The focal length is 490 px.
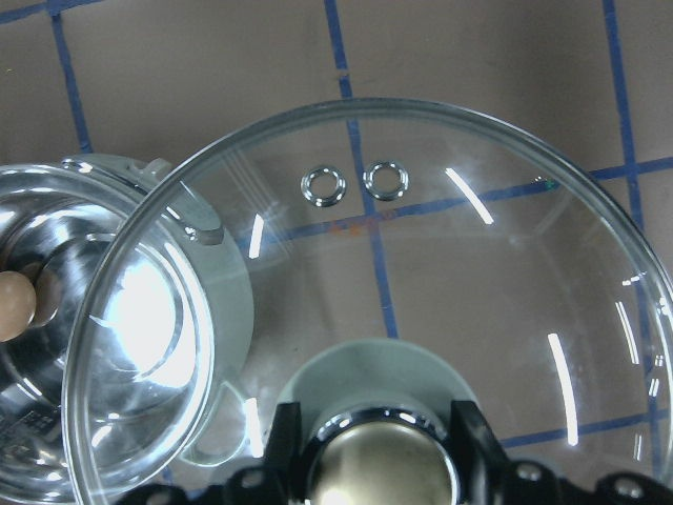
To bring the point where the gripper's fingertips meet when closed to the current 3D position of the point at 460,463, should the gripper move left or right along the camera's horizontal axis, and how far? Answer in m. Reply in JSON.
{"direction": "right", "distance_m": 0.024}

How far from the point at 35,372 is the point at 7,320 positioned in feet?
0.178

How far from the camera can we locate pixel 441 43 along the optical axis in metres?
0.428

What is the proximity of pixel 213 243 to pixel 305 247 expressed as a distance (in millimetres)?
121

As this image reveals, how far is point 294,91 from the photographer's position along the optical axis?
436 millimetres

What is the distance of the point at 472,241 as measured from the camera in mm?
444

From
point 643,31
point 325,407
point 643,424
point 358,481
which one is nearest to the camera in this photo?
point 358,481

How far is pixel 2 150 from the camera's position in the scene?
44.9 cm

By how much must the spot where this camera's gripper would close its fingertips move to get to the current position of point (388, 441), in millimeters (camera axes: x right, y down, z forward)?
(2, -7, -28)

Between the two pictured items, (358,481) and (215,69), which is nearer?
(358,481)

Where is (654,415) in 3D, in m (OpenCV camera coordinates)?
(0.300, 0.154, 0.462)

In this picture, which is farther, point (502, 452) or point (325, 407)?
point (325, 407)

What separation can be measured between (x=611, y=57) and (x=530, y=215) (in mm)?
153

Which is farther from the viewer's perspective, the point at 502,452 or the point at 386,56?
the point at 386,56

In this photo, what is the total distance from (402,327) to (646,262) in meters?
0.268

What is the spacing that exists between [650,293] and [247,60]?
0.362m

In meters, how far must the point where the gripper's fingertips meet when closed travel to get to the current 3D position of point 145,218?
0.126

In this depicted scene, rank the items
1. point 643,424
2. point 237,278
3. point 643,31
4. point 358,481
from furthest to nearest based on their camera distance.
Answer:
point 643,424, point 643,31, point 237,278, point 358,481

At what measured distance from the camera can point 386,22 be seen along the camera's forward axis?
1.401 ft

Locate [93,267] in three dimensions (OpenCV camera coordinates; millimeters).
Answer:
(-209, 13, 416)

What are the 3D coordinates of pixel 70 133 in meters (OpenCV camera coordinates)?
(-0.244, -0.109, 0.445)

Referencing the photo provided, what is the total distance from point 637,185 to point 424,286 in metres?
0.211

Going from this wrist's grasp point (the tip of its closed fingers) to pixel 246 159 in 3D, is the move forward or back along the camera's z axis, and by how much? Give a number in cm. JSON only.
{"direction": "forward", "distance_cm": 6.3}

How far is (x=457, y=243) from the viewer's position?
445mm

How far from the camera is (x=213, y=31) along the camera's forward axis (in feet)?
1.415

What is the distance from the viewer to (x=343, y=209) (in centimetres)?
44.3

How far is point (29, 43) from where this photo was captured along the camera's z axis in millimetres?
436
